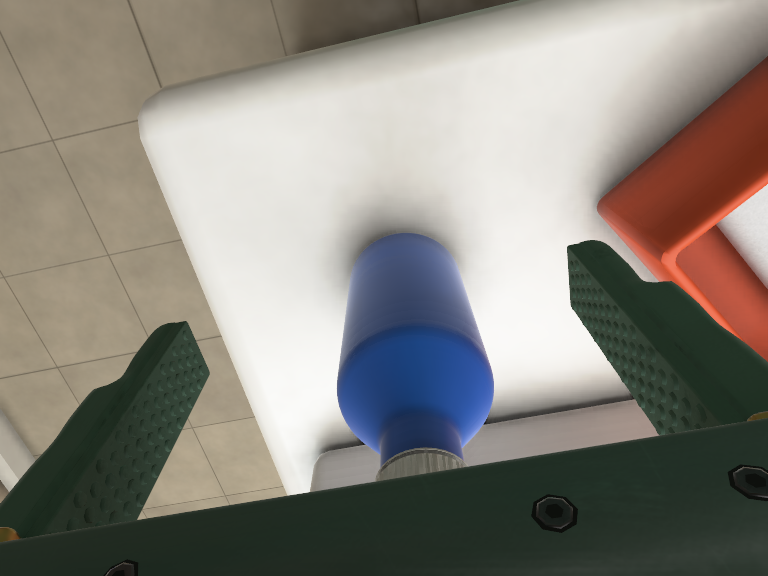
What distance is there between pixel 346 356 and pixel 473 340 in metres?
0.078

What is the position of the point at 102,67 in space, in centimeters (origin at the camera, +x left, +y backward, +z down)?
(67.5, -123.8, -52.9)

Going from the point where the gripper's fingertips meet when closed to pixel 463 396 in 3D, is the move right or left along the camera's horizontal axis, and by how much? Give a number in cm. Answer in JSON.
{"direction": "right", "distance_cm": 4.7}

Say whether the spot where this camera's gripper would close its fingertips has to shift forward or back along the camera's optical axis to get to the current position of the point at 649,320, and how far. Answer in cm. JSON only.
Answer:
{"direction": "back", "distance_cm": 4.8}

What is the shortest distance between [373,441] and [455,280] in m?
0.148

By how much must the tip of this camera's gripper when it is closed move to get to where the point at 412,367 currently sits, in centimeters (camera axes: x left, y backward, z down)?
(-1.8, -13.6, 3.7)

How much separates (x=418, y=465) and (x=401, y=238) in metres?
0.231

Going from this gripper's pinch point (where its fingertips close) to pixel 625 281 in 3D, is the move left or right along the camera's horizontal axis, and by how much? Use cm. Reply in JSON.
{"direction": "right", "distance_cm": 5.7}

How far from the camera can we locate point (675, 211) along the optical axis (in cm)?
35.1

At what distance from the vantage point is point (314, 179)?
0.432 m

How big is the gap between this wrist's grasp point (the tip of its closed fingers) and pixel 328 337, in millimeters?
353

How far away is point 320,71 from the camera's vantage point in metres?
0.401

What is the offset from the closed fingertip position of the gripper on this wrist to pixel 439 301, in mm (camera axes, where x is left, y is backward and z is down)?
(-38, -184, 1)

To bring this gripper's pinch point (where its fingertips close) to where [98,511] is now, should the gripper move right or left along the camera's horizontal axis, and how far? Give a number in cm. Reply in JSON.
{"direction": "left", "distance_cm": 5.4}

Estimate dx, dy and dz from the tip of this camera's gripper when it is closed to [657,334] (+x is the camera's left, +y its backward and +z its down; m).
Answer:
(-0.055, 0.053, 0.002)

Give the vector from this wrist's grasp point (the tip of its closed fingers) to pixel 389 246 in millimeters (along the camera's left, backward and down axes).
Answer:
(-6, -270, -41)

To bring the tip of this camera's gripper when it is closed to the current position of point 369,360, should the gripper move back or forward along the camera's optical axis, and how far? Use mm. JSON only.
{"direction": "forward", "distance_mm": 147}

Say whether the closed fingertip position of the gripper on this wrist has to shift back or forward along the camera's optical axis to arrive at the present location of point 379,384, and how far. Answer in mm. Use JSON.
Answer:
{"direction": "forward", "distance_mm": 138}

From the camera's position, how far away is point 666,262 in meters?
0.336

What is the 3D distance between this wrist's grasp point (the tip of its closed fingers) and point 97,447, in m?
0.078
